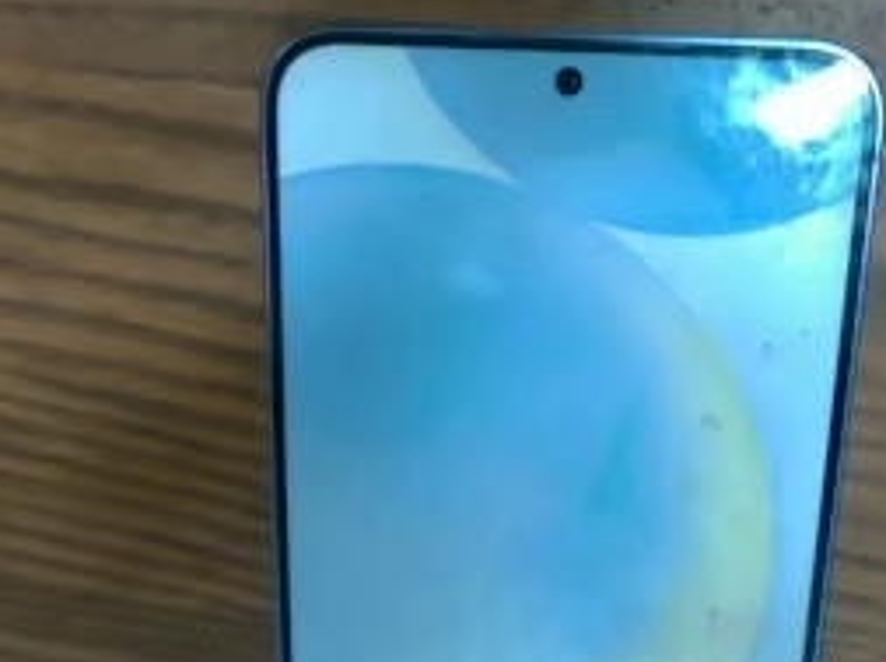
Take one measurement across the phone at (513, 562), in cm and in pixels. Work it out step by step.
Physical size ≈ 7.5 cm
Endpoints: (277, 555), (823, 572)
Size in pixels = √((823 − 277)² + (572 − 555)²) = 546 px
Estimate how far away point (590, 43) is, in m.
0.137
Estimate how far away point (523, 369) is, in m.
0.148
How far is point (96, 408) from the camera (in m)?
0.161
